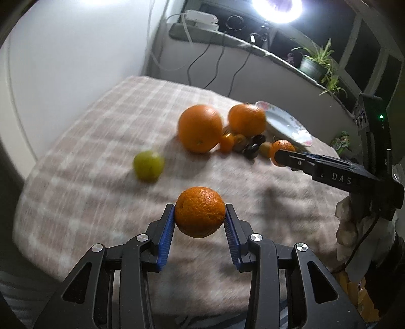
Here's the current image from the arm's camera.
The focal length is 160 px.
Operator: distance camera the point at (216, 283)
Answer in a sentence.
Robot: As far as I can tell, the point at (216, 283) is 4.6 inches from the camera.
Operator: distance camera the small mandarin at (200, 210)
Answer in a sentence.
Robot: As far as I can tell, the small mandarin at (200, 210) is 3.9 inches from the camera.
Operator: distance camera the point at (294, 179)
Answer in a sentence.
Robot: As far as I can tell, the point at (294, 179) is 9.7 inches from the camera.
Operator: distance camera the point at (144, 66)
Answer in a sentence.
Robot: As far as I can tell, the point at (144, 66) is 19.4 inches from the camera.
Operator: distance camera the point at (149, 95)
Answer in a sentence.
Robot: As far as I can tell, the point at (149, 95) is 12.0 inches from the camera.
